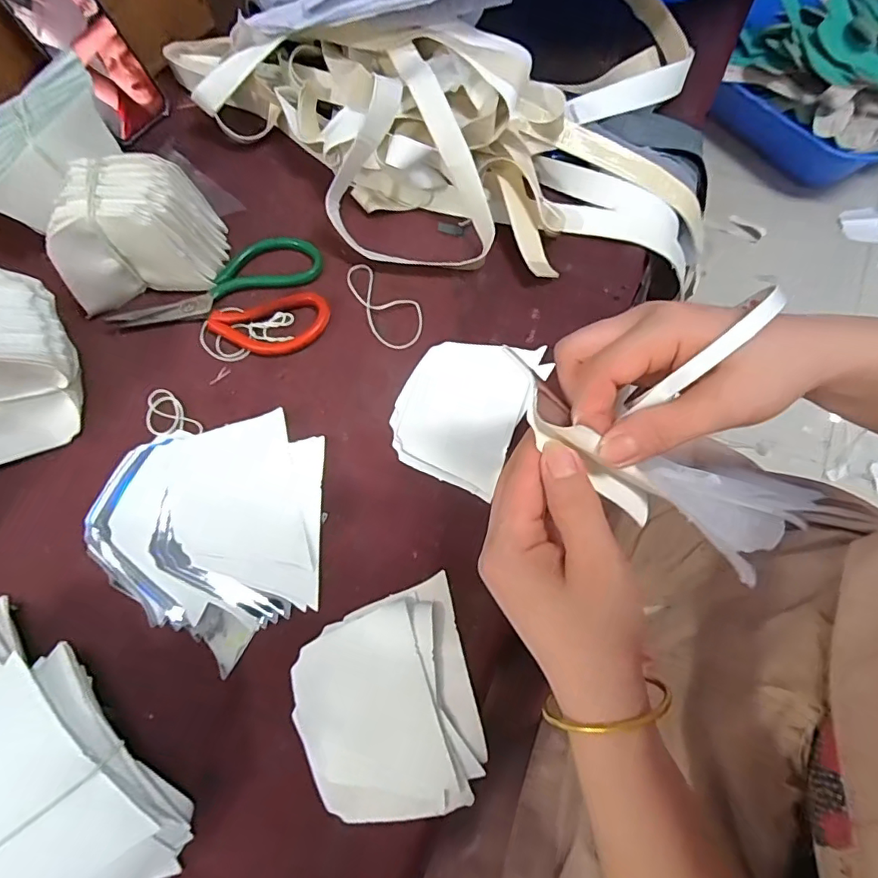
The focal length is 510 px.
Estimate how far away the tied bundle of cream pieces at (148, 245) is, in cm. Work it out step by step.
Endpoints: (44, 234), (227, 234)
Real size ~ 15.3 cm
Size in the image = 227 - 44 = 183 px
Depth = focal length * real size / size in the image = 510 * 15.3 / 183 = 42.6 cm
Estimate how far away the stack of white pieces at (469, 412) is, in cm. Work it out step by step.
Endpoints: (494, 345), (439, 481)
Real size ~ 11.7 cm
Size in the image = sqrt((494 - 439)**2 + (481 - 345)**2) = 147 px
Depth = focal length * real size / size in the image = 510 * 11.7 / 147 = 40.6 cm
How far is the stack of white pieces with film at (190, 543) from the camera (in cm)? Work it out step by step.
Endpoints: (224, 426), (224, 679)
Real size ~ 18.3 cm
Size in the image = 679 - 426 = 253 px
Depth = focal length * real size / size in the image = 510 * 18.3 / 253 = 36.9 cm
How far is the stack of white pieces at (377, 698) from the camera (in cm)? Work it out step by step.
Endpoints: (363, 606), (413, 821)
Real size ~ 14.4 cm
Size in the image = sqrt((413 - 363)**2 + (821 - 606)**2) = 221 px
Depth = focal length * real size / size in the image = 510 * 14.4 / 221 = 33.2 cm
